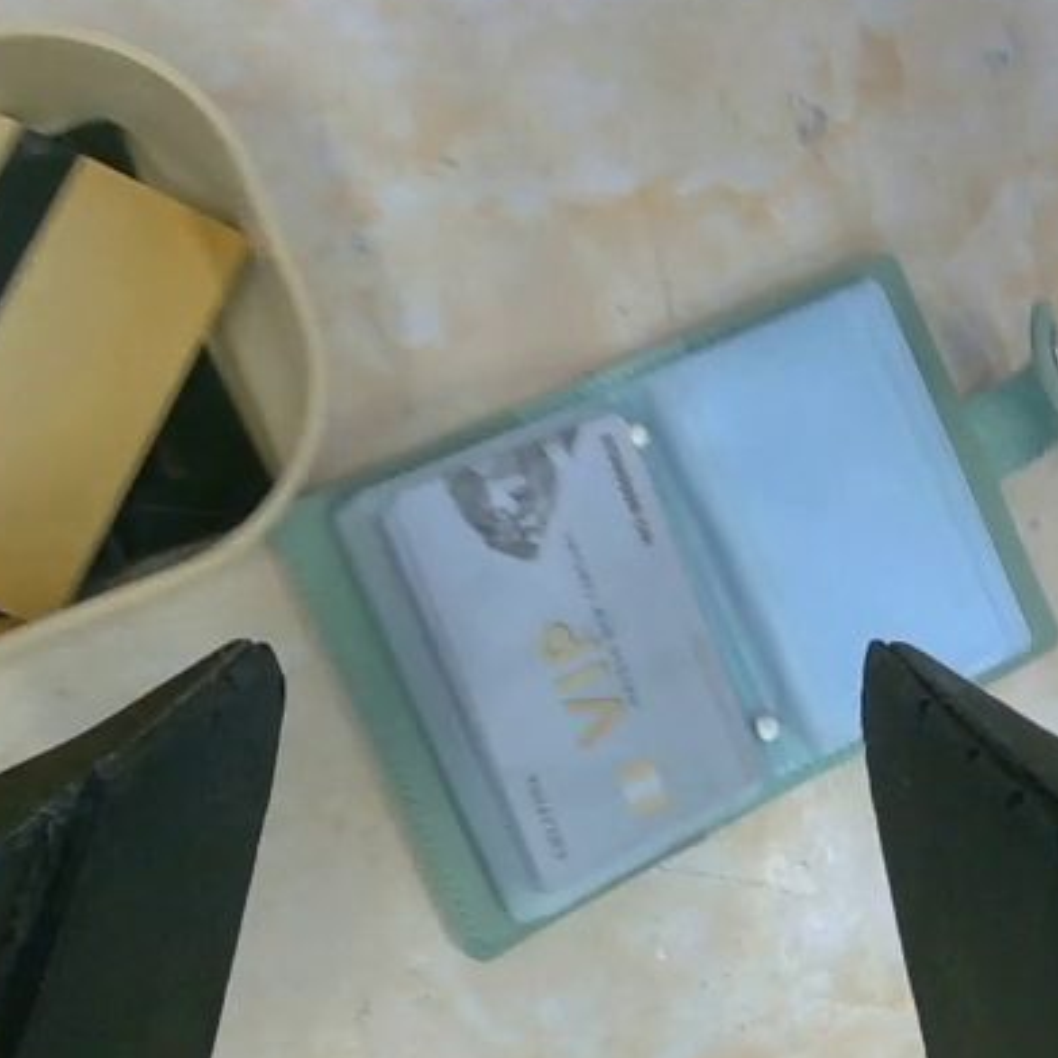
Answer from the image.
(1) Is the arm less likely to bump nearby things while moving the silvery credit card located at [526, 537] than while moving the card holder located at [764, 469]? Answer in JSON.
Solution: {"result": "yes"}
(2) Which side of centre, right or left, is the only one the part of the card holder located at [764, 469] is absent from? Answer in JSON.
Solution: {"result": "left"}
